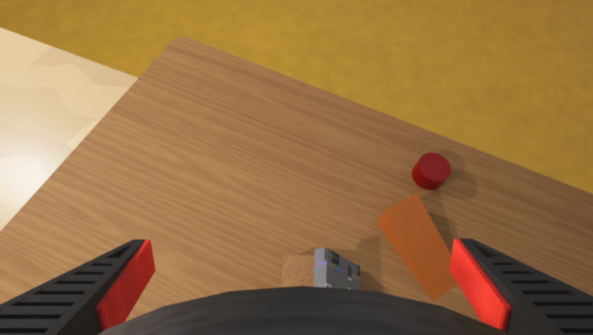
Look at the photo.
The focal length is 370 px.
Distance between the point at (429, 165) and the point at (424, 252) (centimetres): 11
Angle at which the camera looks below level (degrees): 61
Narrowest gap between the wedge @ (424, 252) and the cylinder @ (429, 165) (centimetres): 3
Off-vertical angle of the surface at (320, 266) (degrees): 53
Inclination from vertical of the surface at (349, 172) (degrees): 90
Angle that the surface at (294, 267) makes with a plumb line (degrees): 90
